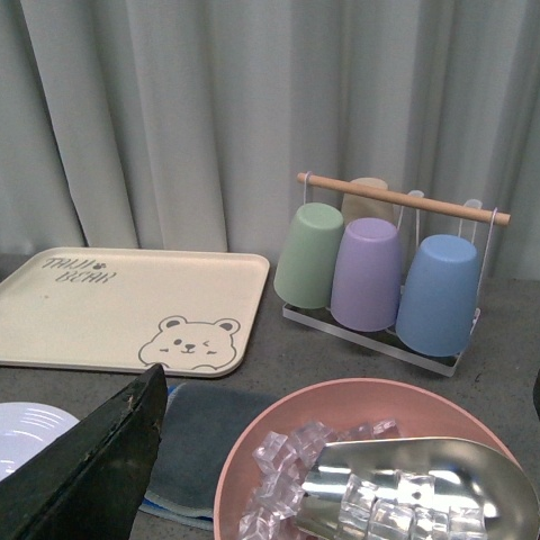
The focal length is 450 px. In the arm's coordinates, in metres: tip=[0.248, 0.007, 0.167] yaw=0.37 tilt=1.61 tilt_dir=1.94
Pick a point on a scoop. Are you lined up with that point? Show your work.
Scoop: at (475, 477)
Going straight down, the gripper lands: below the image
Offset right in the image ~ 0.096 m
Offset up in the image ~ 0.113 m
Image right, in the arm's axes = (cos(yaw), sin(yaw)) = (cos(0.37), sin(0.37)) = (0.932, 0.362)
Image up, in the arm's axes = (-sin(yaw), cos(yaw)) = (-0.362, 0.932)
Move = offset right * image right + offset up * image up = 0.096 * (0.932, 0.362) + 0.113 * (-0.362, 0.932) = (0.049, 0.140) m
New position = tip + move = (0.248, 0.007) + (0.049, 0.140) = (0.297, 0.147) m
Distance to move = sqrt(0.049**2 + 0.140**2) = 0.148 m
Lined up (within 0.02 m)? 0.148 >= 0.02, so no
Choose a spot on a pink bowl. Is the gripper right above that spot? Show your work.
Pink bowl: at (342, 404)
Going straight down, the gripper lands: below the image
Offset right in the image ~ 0.019 m
Offset up in the image ~ 0.194 m
Image right, in the arm's axes = (cos(yaw), sin(yaw)) = (cos(0.37), sin(0.37)) = (0.932, 0.362)
Image up, in the arm's axes = (-sin(yaw), cos(yaw)) = (-0.362, 0.932)
Move = offset right * image right + offset up * image up = 0.019 * (0.932, 0.362) + 0.194 * (-0.362, 0.932) = (-0.053, 0.188) m
New position = tip + move = (0.248, 0.007) + (-0.053, 0.188) = (0.195, 0.195) m
Distance to move = sqrt((-0.053)**2 + 0.188**2) = 0.195 m
Lined up (within 0.02 m)? 0.195 >= 0.02, so no
